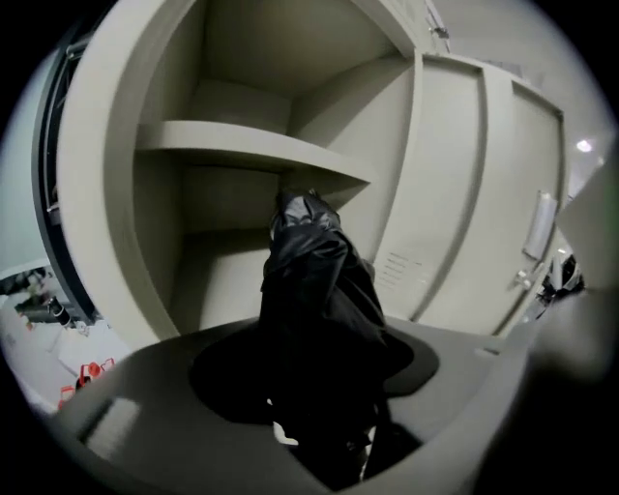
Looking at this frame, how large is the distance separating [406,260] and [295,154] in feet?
0.627

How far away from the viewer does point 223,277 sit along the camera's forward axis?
23.0 centimetres

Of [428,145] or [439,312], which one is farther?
[439,312]

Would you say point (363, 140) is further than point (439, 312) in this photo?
Yes

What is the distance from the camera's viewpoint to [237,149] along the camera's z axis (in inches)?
3.71

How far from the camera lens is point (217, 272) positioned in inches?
9.48

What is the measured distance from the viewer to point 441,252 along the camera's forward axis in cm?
15.2

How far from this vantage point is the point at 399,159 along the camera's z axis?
167 mm

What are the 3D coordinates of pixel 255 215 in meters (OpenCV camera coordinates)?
(-0.179, -0.102, 0.449)

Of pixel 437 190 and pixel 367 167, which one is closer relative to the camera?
pixel 437 190

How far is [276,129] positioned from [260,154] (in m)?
0.370

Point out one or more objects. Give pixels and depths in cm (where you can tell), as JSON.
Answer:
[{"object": "open locker", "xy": [106, 242]}, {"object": "shelf", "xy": [251, 146], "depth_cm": 9.9}, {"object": "umbrella", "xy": [315, 289]}]

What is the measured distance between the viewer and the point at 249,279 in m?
0.237

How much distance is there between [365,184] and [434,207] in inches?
4.39

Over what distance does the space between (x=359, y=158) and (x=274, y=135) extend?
0.567 feet

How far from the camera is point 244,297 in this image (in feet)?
0.653

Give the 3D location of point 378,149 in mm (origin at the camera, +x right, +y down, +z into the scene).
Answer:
(104, -151, 189)

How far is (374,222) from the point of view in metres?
0.217
